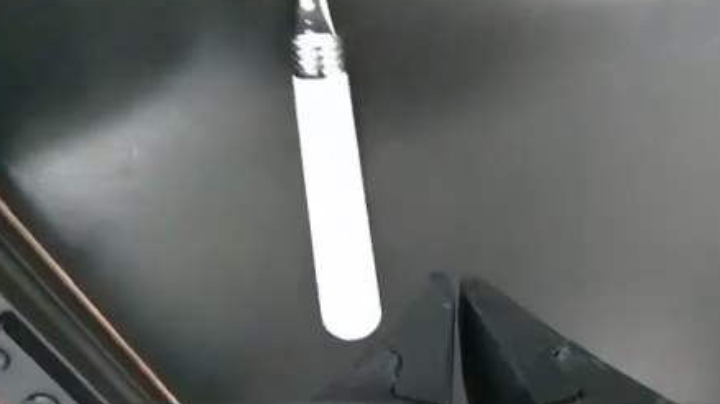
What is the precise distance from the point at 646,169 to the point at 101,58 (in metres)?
0.15

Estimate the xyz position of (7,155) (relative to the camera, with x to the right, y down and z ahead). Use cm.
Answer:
(-8.6, -1.2, 13.8)

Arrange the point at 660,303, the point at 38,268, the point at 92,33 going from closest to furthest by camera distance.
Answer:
the point at 92,33 < the point at 38,268 < the point at 660,303

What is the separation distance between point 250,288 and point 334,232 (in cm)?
3.3

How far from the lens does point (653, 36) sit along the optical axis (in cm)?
13.2

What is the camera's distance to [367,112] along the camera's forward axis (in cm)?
13.8

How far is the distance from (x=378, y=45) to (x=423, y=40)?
0.01 metres

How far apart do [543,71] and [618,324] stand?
0.320 feet

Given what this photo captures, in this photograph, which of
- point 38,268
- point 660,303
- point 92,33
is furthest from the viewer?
point 660,303

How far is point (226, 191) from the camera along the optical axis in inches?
5.75

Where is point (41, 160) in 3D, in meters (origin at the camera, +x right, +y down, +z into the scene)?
(-0.078, -0.010, 0.139)

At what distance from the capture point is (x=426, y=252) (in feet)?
0.52

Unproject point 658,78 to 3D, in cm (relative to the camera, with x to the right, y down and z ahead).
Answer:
(8.1, -3.4, 13.7)

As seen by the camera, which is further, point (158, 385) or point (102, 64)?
point (158, 385)

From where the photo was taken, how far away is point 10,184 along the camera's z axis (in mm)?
143

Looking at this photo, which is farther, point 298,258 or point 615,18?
point 298,258

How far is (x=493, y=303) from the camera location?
3.42 inches

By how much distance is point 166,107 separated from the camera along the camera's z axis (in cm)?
13.4

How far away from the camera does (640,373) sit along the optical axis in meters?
0.19

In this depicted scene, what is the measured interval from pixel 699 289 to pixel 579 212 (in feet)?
0.20

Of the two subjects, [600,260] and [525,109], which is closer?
[525,109]

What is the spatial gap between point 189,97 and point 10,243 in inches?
2.54

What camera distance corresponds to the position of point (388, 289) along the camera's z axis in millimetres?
164
